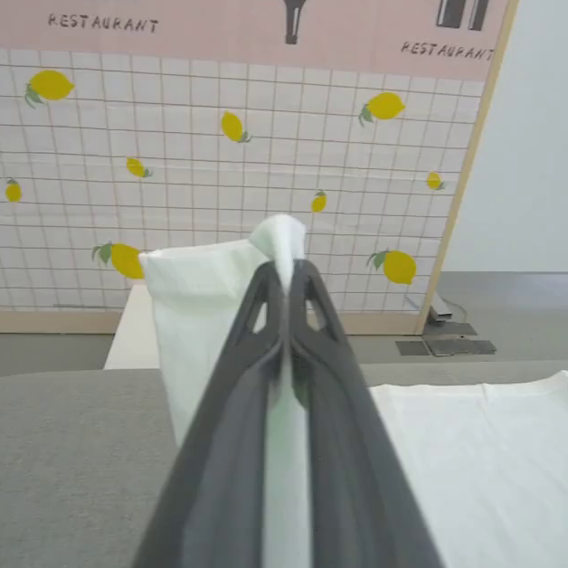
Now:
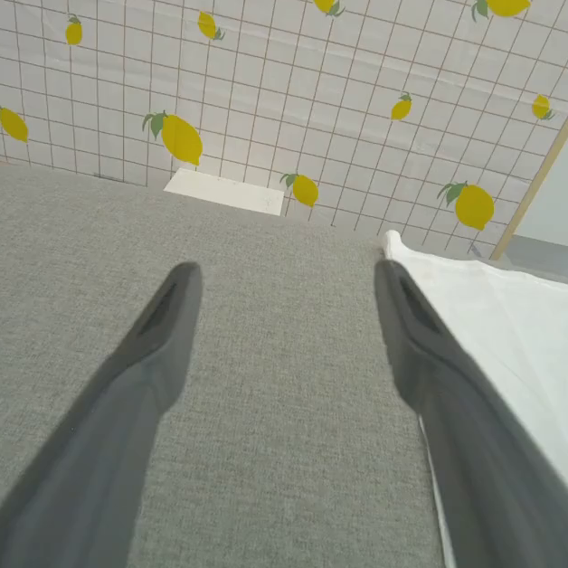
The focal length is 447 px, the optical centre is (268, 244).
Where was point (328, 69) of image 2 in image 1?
[249, 183]
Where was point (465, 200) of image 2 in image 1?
[390, 263]
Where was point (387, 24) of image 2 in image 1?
[291, 141]
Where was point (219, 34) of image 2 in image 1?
[147, 172]
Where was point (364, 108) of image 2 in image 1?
[287, 208]
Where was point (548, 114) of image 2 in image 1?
[441, 185]
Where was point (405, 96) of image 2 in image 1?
[320, 192]
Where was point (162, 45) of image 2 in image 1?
[97, 189]
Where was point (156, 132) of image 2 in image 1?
[105, 260]
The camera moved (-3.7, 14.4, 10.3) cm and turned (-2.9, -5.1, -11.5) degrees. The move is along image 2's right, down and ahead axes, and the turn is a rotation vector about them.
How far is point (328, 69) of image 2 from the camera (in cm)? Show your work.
In image 1: (249, 183)
Lens distortion: small
Without the rotation = (249, 183) rotated by (2.9, 5.1, 11.5) degrees = (304, 161)
Disparity in y = 161 − 69 = 92 px
Pixels from centre = 161 − 244 = -83 px
Depth = (focal length × move down − pixels from centre × move ahead) ÷ disparity = (447 × 14.4 − (-83) × 10.3) ÷ 92 = (6436.8 − (-854.9)) ÷ 92 = 7291.7 ÷ 92 = 79.3 cm
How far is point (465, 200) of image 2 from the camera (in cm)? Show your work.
In image 1: (390, 263)
Lens distortion: small
Without the rotation = (390, 263) rotated by (2.9, 5.1, 11.5) degrees = (429, 269)
Disparity in y = 269 − 200 = 69 px
Pixels from centre = 269 − 244 = 25 px
Depth = (focal length × move down − pixels from centre × move ahead) ÷ disparity = (447 × 14.4 − 25 × 10.3) ÷ 69 = (6436.8 − 257.5) ÷ 69 = 6179.3 ÷ 69 = 89.6 cm
